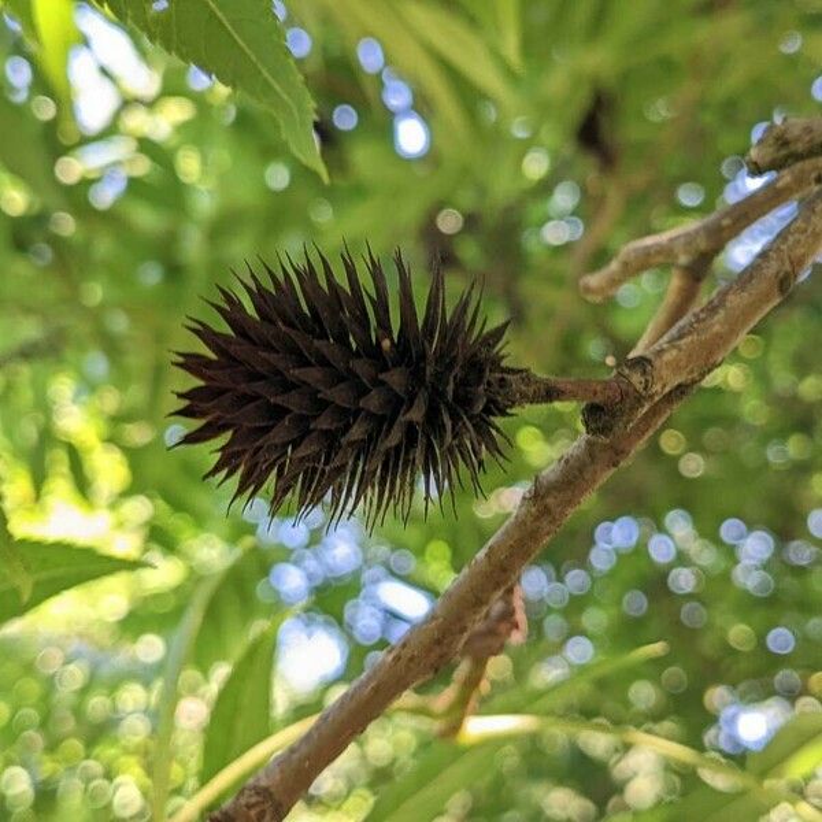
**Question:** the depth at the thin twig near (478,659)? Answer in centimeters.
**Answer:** 21.2

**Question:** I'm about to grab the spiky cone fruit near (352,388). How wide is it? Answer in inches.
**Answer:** 1.0

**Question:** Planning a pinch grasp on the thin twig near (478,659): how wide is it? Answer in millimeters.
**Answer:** 3

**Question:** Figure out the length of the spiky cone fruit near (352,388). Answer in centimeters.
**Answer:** 3.9

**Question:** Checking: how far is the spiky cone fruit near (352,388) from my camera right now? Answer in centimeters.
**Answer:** 18.2

